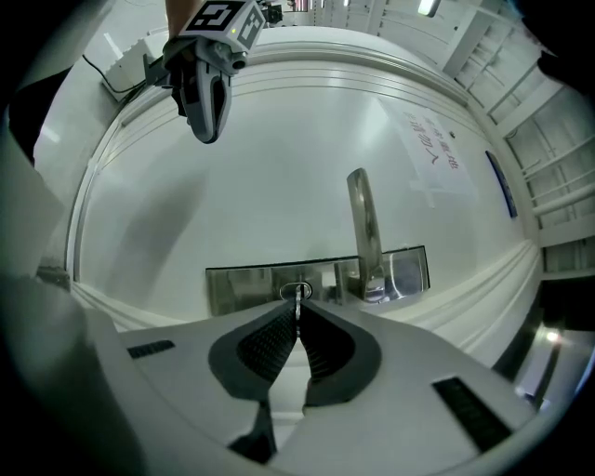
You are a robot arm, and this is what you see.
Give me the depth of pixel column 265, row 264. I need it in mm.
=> 185
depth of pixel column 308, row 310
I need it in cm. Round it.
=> 9
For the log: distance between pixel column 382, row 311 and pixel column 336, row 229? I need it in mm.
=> 132
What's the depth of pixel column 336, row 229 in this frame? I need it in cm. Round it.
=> 19
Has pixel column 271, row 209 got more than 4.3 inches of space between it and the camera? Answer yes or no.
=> Yes
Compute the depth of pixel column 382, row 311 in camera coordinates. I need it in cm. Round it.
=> 16
